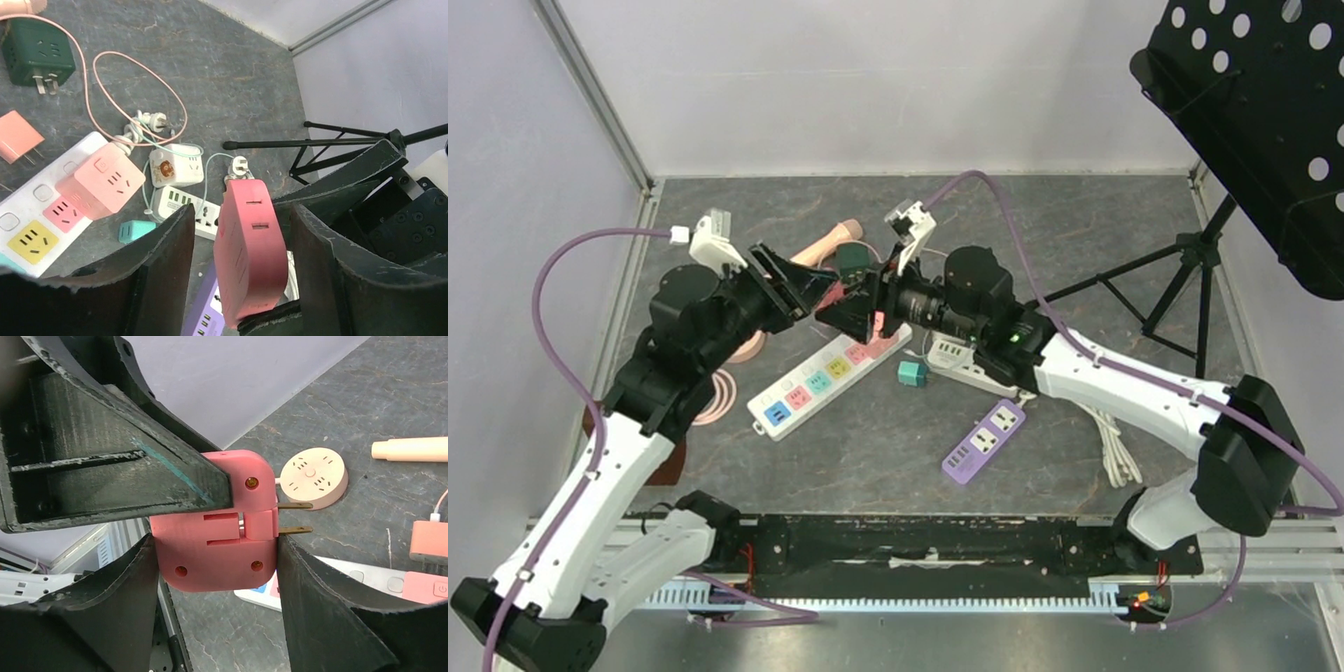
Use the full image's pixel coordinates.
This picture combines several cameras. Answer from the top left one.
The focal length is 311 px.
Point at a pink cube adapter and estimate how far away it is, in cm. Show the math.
Pixel: (102, 180)
Endpoints: (76, 207), (130, 160)
Size in the image = √((130 − 76)² + (207 − 160)²) = 72 px
True size ≈ 8.1 cm
Depth = focal length × true size ÷ size in the image = 311 × 8.1 ÷ 72 = 35.0 cm
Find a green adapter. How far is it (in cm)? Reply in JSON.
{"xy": [38, 53], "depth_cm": 33.7}
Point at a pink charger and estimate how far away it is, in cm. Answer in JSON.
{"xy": [10, 136], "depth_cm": 32.6}
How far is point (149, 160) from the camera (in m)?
0.466
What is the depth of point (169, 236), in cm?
10.0
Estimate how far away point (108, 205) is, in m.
0.322
